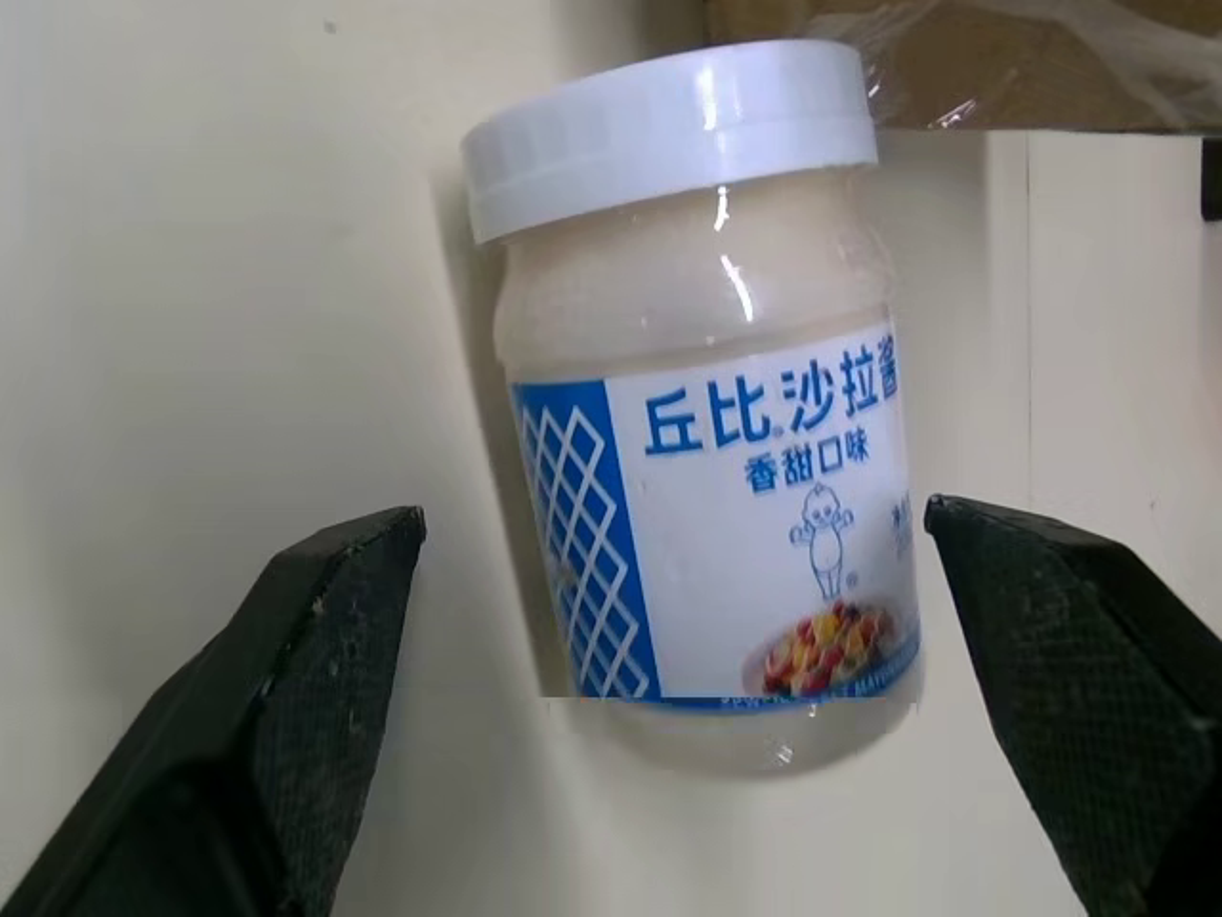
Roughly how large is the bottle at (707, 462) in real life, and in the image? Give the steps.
Actual size ~ 8.8 cm
Edges: (659, 60), (744, 768)
Apparent size = sqrt((744 - 659)**2 + (768 - 60)**2) = 713 px
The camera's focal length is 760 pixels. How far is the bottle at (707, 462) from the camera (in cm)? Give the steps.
Depth = focal length * actual size / apparent size = 760 * 8.8 / 713 = 9.4 cm
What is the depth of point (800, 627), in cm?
9.5
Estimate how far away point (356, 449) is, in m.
0.104
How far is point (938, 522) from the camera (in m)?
0.092
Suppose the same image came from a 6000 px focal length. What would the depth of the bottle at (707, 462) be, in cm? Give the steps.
Depth = focal length * actual size / apparent size = 6000 * 8.8 / 713 = 74.1 cm
